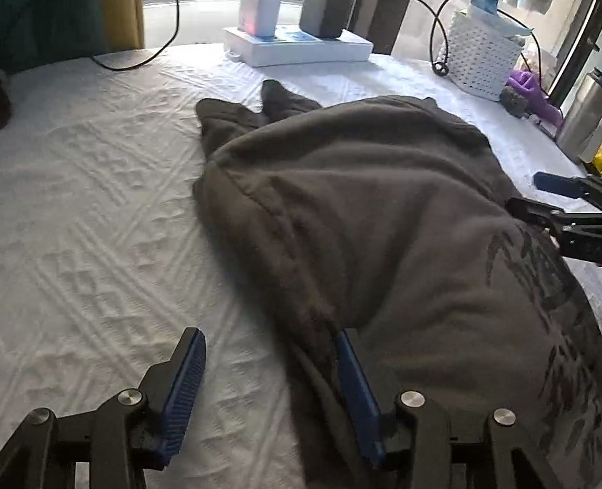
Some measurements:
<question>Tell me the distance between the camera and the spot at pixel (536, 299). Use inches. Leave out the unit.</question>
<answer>5.9</answer>
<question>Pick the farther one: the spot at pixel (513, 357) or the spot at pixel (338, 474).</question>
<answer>spot at pixel (513, 357)</answer>
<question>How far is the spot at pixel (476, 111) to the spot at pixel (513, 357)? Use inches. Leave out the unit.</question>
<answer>14.5</answer>
